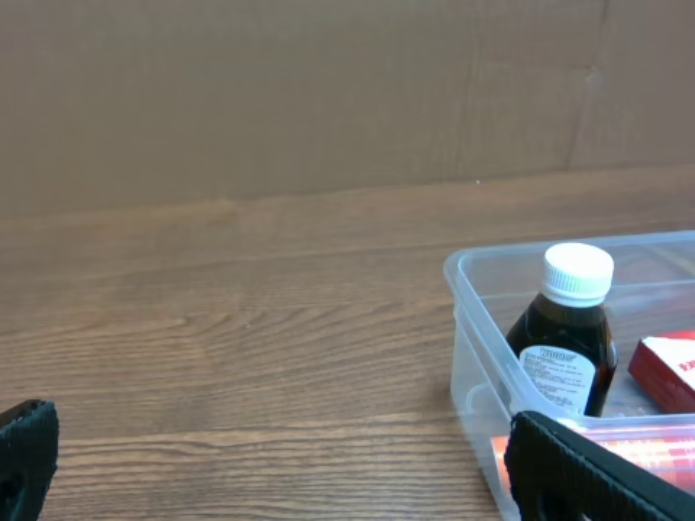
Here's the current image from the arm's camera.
Distance from the claw tips to the container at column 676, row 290 is estimated at 12.5 in.
Distance from the claw tips to the dark bottle is estimated at 7.8 in.
Distance from the claw tips to the red box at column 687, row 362 is estimated at 11.6 in.
